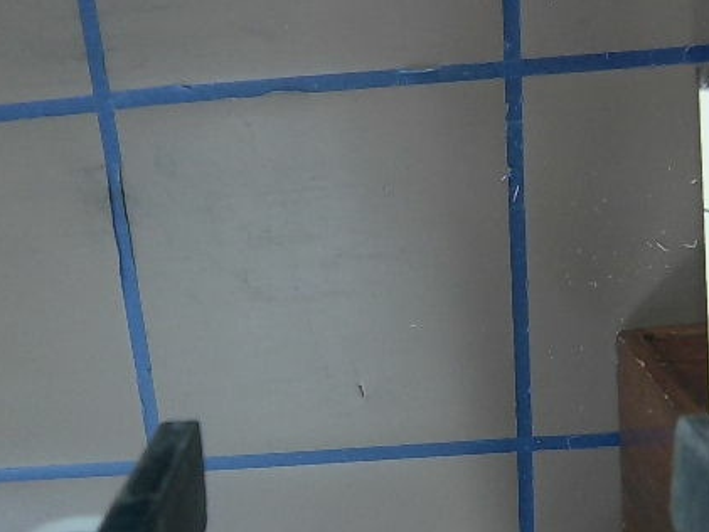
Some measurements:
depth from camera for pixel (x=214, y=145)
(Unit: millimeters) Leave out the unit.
463
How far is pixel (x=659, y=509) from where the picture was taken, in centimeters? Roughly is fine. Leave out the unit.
43
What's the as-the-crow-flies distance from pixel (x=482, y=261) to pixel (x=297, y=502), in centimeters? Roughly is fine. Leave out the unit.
20
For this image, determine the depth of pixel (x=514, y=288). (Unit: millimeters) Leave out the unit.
478
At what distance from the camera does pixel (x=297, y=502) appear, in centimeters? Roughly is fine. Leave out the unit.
52
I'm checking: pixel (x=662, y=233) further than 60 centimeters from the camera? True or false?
false
